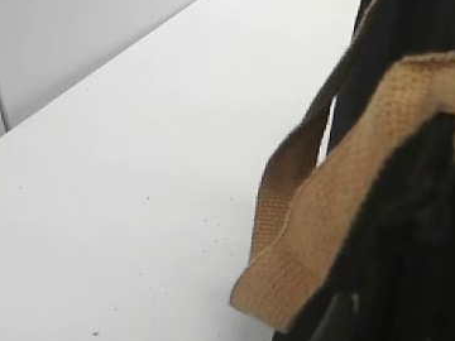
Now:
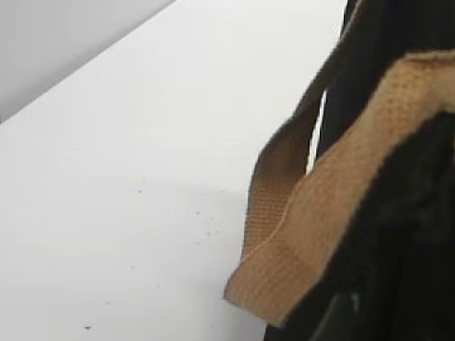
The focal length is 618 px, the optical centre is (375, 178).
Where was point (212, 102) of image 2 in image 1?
[221, 109]
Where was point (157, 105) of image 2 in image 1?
[166, 112]
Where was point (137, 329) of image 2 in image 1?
[143, 335]
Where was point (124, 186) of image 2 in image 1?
[132, 192]
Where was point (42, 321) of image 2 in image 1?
[49, 326]
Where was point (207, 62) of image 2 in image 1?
[216, 69]
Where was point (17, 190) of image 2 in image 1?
[26, 194]
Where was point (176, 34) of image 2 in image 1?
[185, 41]
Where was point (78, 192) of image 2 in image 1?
[87, 198]
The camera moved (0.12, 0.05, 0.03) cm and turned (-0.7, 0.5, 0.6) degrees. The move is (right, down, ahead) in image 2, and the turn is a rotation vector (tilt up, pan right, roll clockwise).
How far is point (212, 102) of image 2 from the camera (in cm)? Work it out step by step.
Same point in image 1: (221, 109)
Lens distortion: small
Corrected for the turn = (221, 109) rotated by (0.7, -0.5, -0.6) degrees = (214, 103)
Parallax in x = 214 - 212 = 2 px, too small to triangulate
Depth by eye ~ 42.5 cm
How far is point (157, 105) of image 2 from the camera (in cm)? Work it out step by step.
Same point in image 1: (166, 112)
Lens distortion: small
Corrected for the turn = (166, 112) rotated by (0.7, -0.5, -0.6) degrees = (159, 106)
Parallax in x = 159 - 157 = 2 px, too small to triangulate
Depth by eye ~ 41.2 cm
